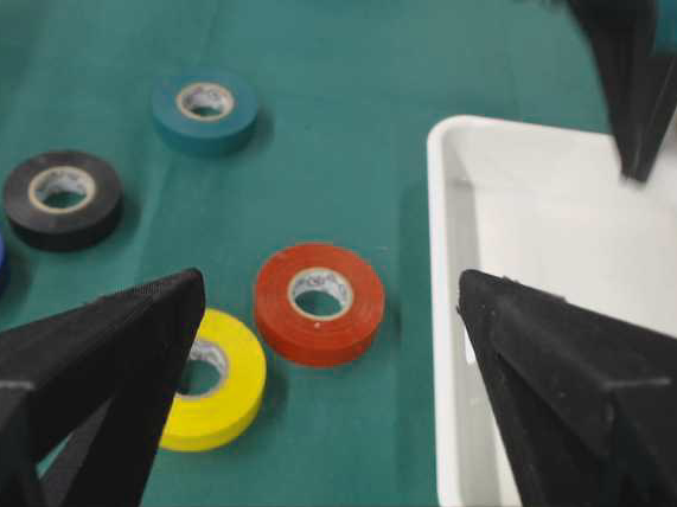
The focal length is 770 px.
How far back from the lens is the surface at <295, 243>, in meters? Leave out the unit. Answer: 0.463
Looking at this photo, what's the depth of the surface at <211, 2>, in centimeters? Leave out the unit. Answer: 60.0
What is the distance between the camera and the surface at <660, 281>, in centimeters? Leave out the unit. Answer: 48.3
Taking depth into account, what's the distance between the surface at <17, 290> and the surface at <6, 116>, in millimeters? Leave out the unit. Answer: 138
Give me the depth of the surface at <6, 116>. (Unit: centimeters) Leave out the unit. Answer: 49.4
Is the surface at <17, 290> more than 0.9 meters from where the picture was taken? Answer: no
